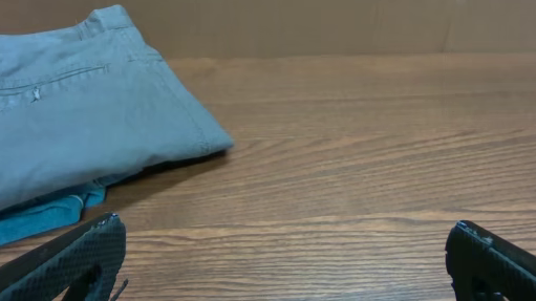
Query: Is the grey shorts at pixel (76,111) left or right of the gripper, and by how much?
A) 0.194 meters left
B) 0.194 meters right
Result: A) 0.194 meters left
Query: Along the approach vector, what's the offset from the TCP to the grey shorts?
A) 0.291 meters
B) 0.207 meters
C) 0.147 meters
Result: B) 0.207 meters
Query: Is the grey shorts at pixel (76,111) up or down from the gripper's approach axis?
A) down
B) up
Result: A) down
